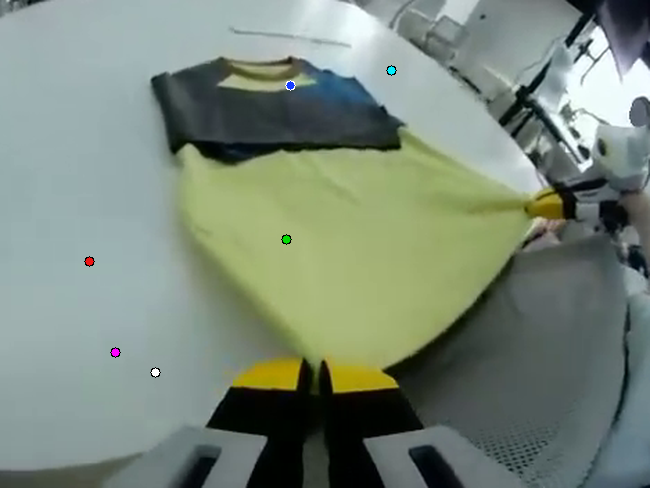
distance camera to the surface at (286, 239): 230 mm
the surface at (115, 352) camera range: 147 mm
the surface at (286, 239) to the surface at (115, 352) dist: 155 mm
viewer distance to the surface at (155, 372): 153 mm
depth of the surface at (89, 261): 166 mm
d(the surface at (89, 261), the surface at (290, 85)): 347 mm
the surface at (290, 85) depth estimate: 378 mm
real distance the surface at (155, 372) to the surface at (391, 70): 712 mm
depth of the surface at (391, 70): 593 mm
